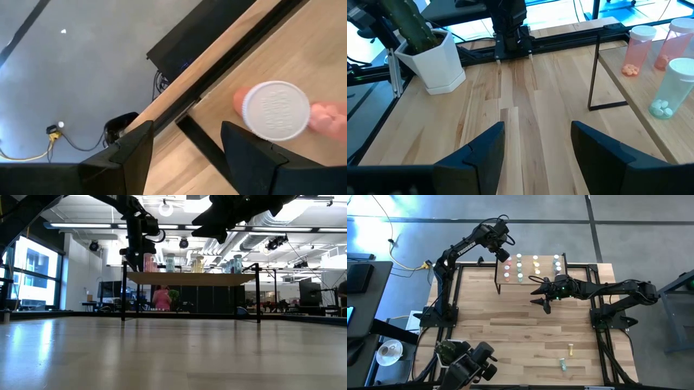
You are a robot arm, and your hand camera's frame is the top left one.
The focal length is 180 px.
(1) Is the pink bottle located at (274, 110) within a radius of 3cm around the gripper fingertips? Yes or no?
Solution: No.
